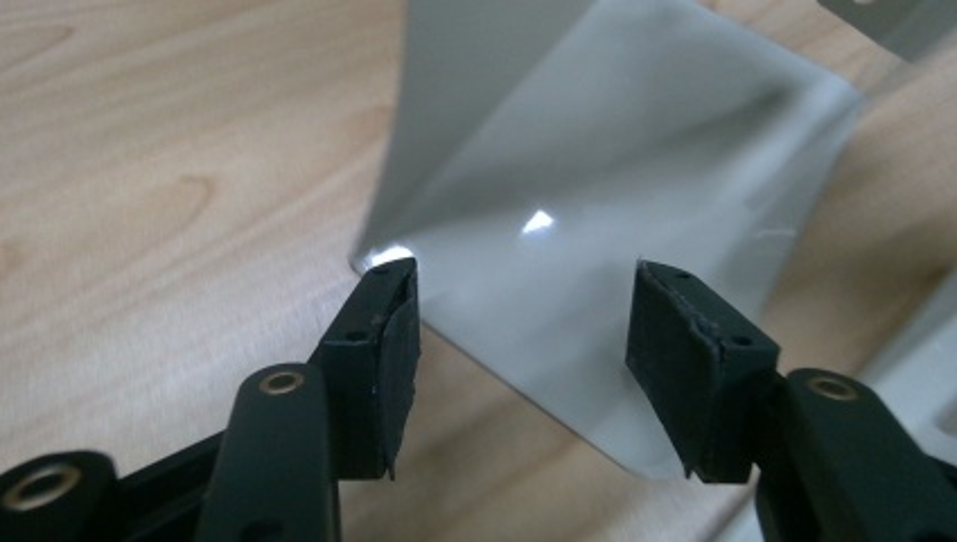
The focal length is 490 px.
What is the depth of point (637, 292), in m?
0.095
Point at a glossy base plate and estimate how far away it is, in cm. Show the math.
Pixel: (619, 134)
Endpoints: (401, 105), (768, 289)
Apparent size = sqrt((768 - 401)^2 + (289 - 105)^2) = 411 px
Actual size ≈ 10.6 cm
Distance = focal length * actual size / apparent size = 490 * 10.6 / 411 = 12.6 cm
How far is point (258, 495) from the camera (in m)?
0.048
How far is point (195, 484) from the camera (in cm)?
6.2
